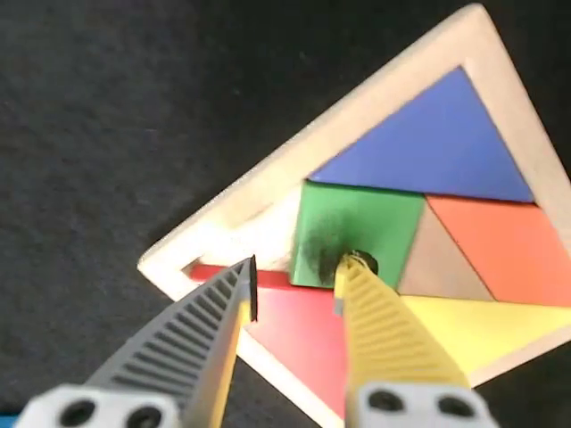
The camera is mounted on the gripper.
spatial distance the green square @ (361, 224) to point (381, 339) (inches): 1.4
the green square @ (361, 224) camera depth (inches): 4.7
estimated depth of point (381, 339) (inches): 3.6
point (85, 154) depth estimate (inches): 4.4
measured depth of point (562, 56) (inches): 3.8
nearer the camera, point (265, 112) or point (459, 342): point (265, 112)
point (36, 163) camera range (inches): 4.4
